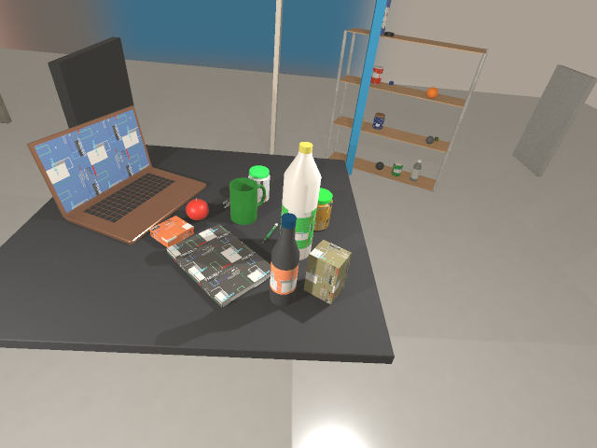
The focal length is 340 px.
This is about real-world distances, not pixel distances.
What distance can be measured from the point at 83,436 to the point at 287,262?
3.215ft

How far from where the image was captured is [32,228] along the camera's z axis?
0.93m

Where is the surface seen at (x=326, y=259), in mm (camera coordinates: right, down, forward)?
(63, 77, 755)

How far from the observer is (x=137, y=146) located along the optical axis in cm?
114.3

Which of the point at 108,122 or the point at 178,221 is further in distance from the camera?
the point at 108,122

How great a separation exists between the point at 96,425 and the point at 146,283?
685mm

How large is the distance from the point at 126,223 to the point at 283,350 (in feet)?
1.90

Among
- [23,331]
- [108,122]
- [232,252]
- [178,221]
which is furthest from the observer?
[108,122]

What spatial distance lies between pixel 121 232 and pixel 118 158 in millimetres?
296

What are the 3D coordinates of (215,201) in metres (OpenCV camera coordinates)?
(-0.265, -0.073, 1.104)

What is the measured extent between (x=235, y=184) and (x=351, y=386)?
2.903 feet

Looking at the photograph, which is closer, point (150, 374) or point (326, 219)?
point (326, 219)

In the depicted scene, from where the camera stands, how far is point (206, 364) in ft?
4.36

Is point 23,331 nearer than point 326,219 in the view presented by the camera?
Yes

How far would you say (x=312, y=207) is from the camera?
827mm

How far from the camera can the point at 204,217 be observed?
1.01 meters

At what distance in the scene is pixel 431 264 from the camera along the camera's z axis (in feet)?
6.27

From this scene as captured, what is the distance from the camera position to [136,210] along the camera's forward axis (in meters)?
1.01

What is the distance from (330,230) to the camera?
1.03m

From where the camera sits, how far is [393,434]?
1.19 metres

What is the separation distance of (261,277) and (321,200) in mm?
281

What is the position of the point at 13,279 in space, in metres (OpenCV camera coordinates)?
(-0.649, 0.126, 0.782)

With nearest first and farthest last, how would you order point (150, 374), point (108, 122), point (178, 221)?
point (178, 221) → point (108, 122) → point (150, 374)
